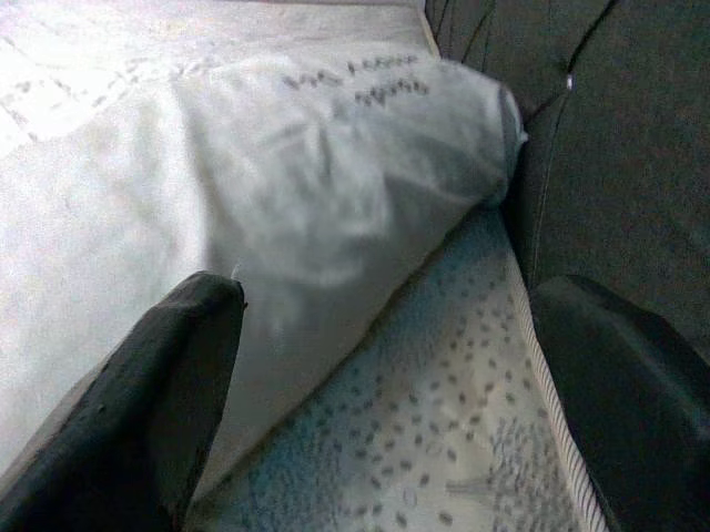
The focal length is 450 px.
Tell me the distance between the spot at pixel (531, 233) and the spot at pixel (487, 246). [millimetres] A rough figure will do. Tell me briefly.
It comes to 58 millimeters.
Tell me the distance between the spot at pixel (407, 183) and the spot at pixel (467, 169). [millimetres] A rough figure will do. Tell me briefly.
It comes to 87 millimeters.
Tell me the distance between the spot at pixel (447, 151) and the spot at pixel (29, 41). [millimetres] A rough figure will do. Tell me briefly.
It comes to 976 millimeters.
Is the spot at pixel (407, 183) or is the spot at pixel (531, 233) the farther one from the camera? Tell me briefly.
The spot at pixel (531, 233).
